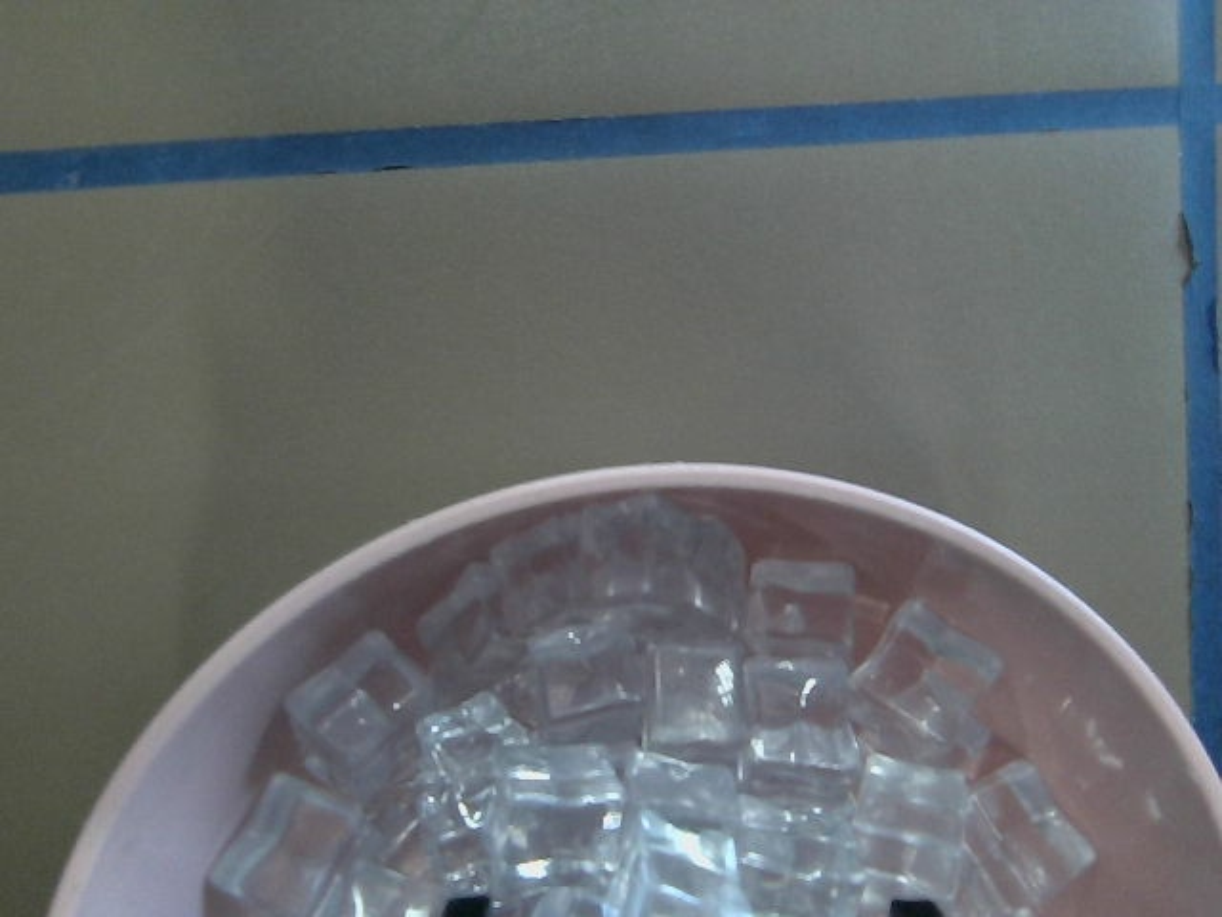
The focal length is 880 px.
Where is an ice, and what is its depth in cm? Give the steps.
Location: (354, 715)
Edge pixels: (305, 766), (423, 674)
Span in the image = sqrt((423 - 305)^2 + (766 - 674)^2) = 150 px
Physical span: about 3.0 cm
Depth = focal length * physical span / span in the image = 880 * 3.0 / 150 = 17.6 cm
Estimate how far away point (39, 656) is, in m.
0.226
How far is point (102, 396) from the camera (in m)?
0.222
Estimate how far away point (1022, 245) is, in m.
0.235
